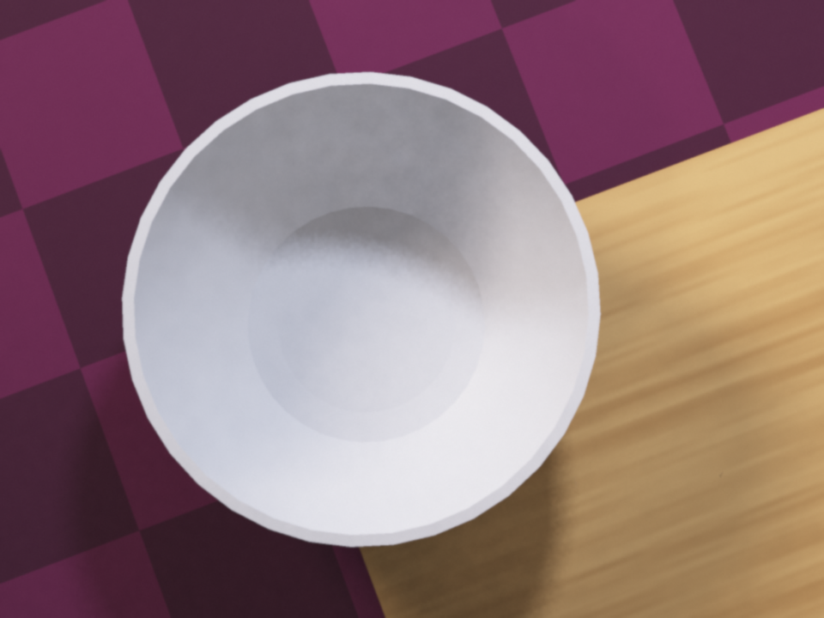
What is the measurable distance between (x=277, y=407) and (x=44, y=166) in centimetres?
9.6

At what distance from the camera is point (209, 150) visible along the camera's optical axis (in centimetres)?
55.8

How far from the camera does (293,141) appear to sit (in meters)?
0.574

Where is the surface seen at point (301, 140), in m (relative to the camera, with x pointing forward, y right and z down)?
(0.575, -0.030, -0.046)

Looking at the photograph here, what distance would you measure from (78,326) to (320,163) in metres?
0.082

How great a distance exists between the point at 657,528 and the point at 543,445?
0.058 m

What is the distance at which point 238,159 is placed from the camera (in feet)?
1.869

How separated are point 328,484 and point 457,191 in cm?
8.7

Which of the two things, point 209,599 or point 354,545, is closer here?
point 354,545

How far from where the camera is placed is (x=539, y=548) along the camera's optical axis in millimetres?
584

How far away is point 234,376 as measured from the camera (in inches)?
22.88

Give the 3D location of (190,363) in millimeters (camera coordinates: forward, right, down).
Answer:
(571, -60, 15)

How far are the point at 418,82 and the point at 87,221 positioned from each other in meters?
0.107

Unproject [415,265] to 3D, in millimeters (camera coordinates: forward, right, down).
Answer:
(590, 1, -12)

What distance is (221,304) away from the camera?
583 millimetres

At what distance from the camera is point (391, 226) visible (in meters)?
0.591

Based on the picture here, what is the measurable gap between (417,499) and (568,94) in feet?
0.411

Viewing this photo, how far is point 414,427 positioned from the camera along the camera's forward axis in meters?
0.584

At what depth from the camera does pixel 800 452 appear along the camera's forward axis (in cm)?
58.6

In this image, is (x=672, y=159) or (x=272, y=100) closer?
(x=272, y=100)
